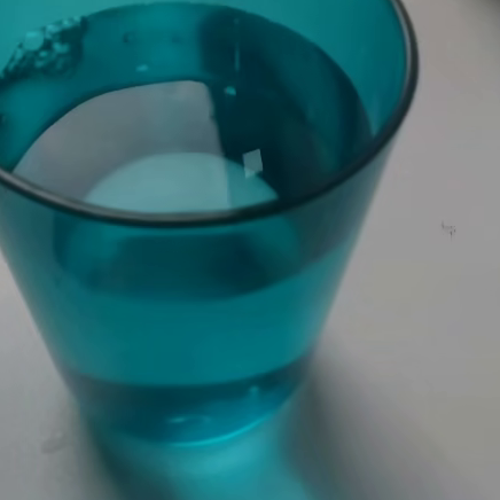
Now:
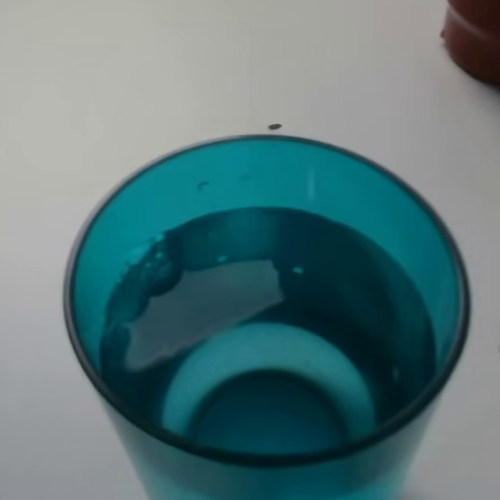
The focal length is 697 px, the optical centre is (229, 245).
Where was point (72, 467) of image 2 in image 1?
out of view
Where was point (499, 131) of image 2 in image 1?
[463, 10]
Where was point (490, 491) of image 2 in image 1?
[423, 364]
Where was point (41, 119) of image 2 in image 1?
out of view
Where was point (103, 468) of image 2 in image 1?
[7, 325]
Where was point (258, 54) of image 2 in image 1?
out of view
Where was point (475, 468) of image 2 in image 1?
[409, 341]
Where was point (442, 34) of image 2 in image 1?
out of view
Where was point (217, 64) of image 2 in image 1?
out of view
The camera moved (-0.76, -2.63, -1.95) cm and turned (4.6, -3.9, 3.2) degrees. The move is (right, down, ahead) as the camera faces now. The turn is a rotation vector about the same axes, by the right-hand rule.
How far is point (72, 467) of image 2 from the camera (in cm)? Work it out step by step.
Same point in image 1: out of view, so can't triangulate
Depth ≈ 20.6 cm
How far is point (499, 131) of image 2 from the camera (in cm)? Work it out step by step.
Same point in image 1: (463, 10)
Lens distortion: small
With the camera's turn undone = (463, 10) rotated by (-4.6, 3.9, -3.2) degrees = (499, 52)
Disparity in y = 52 − 131 = -79 px
Pixels from centre = 52 − 245 = -193 px
Depth = (focal length × move down − pixels from centre × move ahead) / disparity = (697 × (-2.63) − (-193) × (-1.95)) / (-79) = (-1833.11 − 376.35) / (-79) = -2209.46 / (-79) = 28.0 cm
